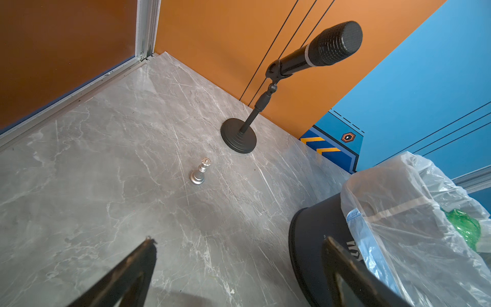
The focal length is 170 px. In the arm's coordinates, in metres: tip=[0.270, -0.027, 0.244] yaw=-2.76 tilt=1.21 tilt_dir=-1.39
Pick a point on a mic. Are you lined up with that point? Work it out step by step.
Mic: pixel (338, 42)
Where the gripper would land if lowered vertically: (160, 285)
Offset right in the picture ≈ 0.100 m
Offset up in the picture ≈ 0.212 m
Picture right, in the arm's axes = (cos(yaw), sin(yaw)) = (cos(-2.76), sin(-2.76)) = (-0.928, -0.372)
Picture up, in the arm's axes = (-sin(yaw), cos(yaw)) = (0.372, -0.928)
Move = offset right * picture right + offset up * picture up = 0.100 * (-0.928, -0.372) + 0.212 * (0.372, -0.928) = (-0.014, -0.234) m
Goal = tip + move = (0.270, -0.027) + (-0.014, -0.234) = (0.256, -0.261) m
Length of the move = sqrt((-0.014)^2 + (-0.234)^2) = 0.234 m
Lined up (within 0.02 m)? 0.234 >= 0.02, so no
